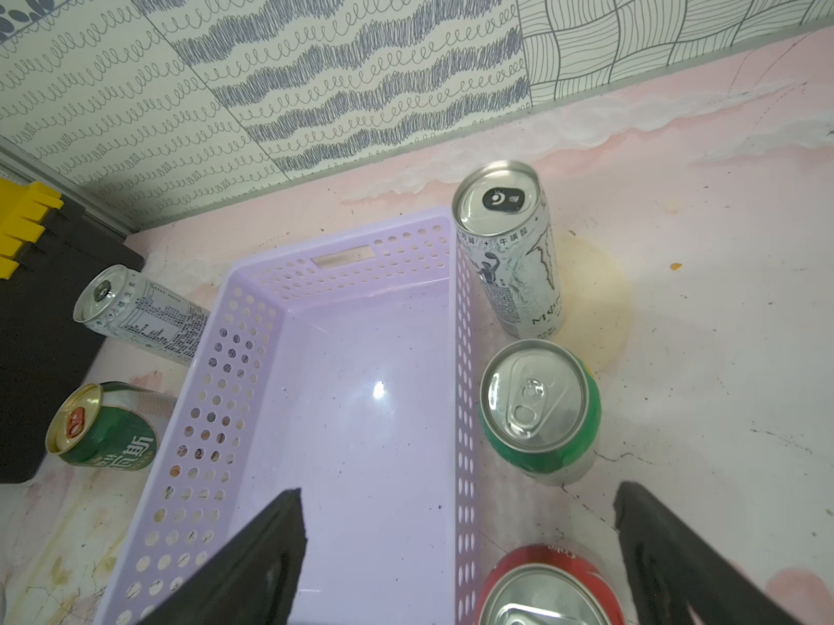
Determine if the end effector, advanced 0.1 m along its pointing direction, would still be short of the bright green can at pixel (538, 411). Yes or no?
No.

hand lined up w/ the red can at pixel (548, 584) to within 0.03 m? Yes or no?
No.

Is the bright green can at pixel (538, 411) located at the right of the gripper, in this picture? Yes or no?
Yes.

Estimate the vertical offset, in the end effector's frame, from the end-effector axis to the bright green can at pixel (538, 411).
0.034 m down.

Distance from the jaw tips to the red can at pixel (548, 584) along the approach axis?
About 0.018 m.

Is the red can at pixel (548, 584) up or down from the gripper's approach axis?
Down.

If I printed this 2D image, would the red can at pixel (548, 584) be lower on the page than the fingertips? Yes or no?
Yes.

